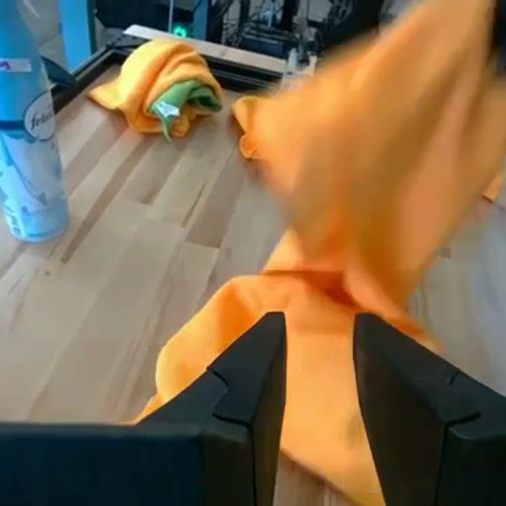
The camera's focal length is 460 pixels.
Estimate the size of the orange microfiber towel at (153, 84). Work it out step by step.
True size ~ 13.6 cm
Edges: (127, 57), (190, 123)
Apparent size = sqrt((190 - 127)**2 + (123 - 57)**2) = 91 px
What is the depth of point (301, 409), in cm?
32.0
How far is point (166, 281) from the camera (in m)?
0.441
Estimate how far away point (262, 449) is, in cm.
6.8
